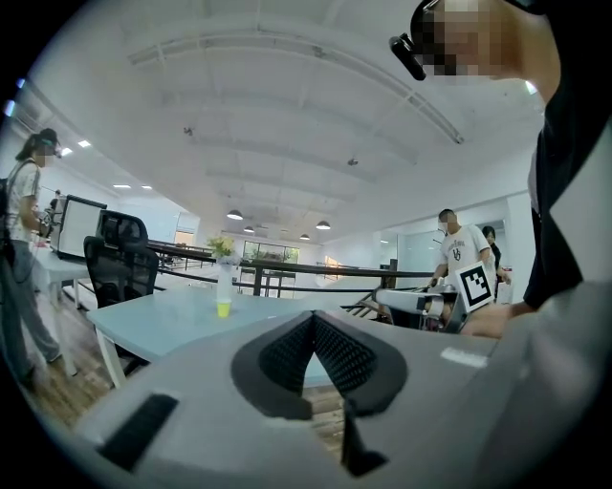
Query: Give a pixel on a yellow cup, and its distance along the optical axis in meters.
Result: 222,308, 0.6m
